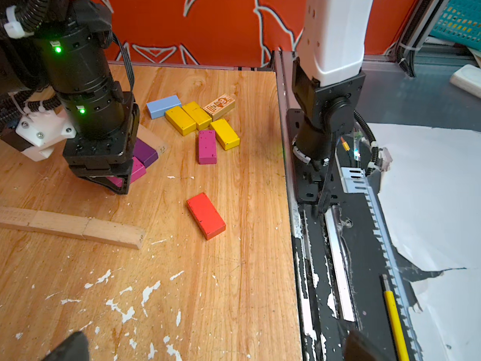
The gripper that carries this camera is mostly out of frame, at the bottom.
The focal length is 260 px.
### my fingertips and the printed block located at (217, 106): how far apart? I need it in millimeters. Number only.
438

